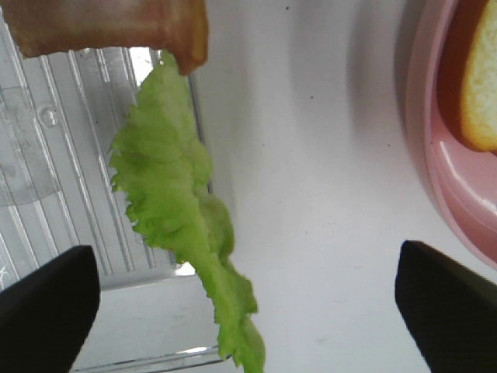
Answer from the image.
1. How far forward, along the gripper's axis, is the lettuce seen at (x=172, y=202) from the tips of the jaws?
approx. 5.6cm
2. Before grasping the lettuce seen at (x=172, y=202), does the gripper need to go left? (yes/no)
yes
